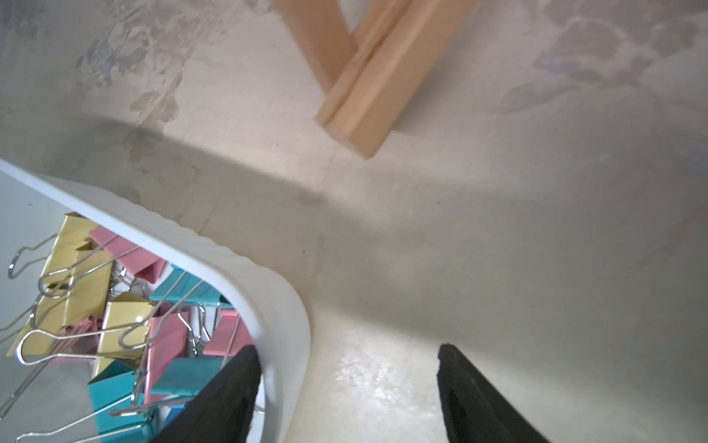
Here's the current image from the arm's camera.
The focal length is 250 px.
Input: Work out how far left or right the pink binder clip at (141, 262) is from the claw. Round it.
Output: 15 cm left
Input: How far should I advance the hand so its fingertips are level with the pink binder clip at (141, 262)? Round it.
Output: 8 cm
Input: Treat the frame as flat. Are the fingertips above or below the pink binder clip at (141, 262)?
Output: below
